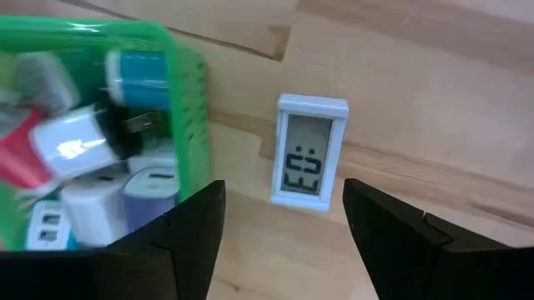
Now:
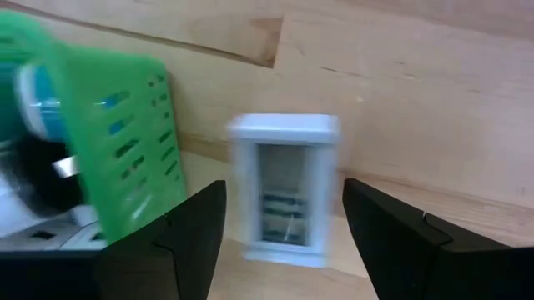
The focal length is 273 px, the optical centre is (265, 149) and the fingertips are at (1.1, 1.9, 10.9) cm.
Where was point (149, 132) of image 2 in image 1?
[194, 104]
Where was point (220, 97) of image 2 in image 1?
[242, 81]
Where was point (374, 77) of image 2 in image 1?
[350, 70]
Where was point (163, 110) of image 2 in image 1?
[200, 89]
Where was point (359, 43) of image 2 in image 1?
[341, 47]
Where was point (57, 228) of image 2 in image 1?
[115, 175]
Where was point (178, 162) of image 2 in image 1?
[208, 129]
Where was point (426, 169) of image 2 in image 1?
[387, 138]
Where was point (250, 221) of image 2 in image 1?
[277, 173]
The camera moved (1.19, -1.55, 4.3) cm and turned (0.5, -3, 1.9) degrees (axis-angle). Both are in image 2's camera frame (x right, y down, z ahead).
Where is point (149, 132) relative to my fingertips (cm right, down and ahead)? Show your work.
Match in image 1: (194, 104)
Lens distortion: small
Without the rotation = (194, 104) rotated by (-0.5, 3, -1.9) degrees = (208, 109)
Shift in x = 208 − 149 = 59 px
Pixels from centre = 208 − 265 = -57 px
Depth = (focal length × move right − pixels from centre × move ahead) ÷ shift = (273 × 1.19 − (-57) × 4.3) ÷ 59 = (324.87 − (-245.1)) ÷ 59 = 569.97 ÷ 59 = 9.7 cm
Right of the camera = (x − centre x) × depth ÷ focal length = (149 − 265) × 9.7 ÷ 273 = -4.1 cm
Down from the camera = (y − centre y) × depth ÷ focal length = (132 − 149) × 9.7 ÷ 273 = -0.6 cm
Offset = (right, down, depth) − fingertips = (-4.1, -0.6, 9.7) − (1.1, 1.9, 10.9) = (-5.2, -2.5, -1.2) cm
Between the fingers? no
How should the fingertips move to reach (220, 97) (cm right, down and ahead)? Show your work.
Match in image 1: (242, 81)
Lens distortion: small
Without the rotation = (242, 81) rotated by (-0.5, 3, -1.9) degrees = (254, 84)
Shift in x = 254 − 220 = 34 px
Pixels from centre = 254 − 265 = -11 px
Depth = (focal length × move right − pixels from centre × move ahead) ÷ shift = (273 × 1.19 − (-11) × 4.3) ÷ 34 = (324.87 − (-47.3)) ÷ 34 = 372.17 ÷ 34 = 10.9 cm
Right of the camera = (x − centre x) × depth ÷ focal length = (220 − 265) × 10.9 ÷ 273 = -1.8 cm
Down from the camera = (y − centre y) × depth ÷ focal length = (97 − 149) × 10.9 ÷ 273 = -2.1 cm
Offset = (right, down, depth) − fingertips = (-1.8, -2.1, 10.9) − (1.1, 1.9, 10.9) = (-2.9, -4.0, 0.0) cm
Between the fingers? no
